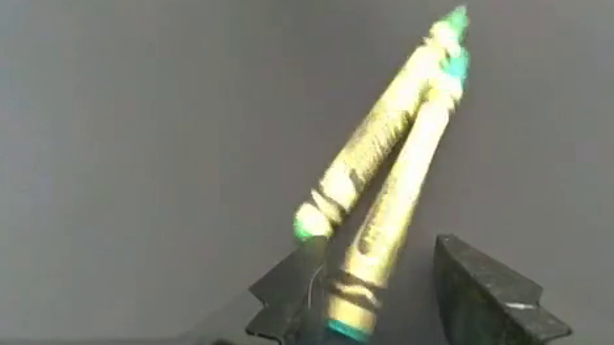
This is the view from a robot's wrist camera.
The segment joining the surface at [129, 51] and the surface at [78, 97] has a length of 2cm.
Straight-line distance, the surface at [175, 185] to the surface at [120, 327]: 4cm.
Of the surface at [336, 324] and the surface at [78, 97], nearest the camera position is the surface at [336, 324].
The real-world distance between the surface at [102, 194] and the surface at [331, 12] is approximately 9cm.
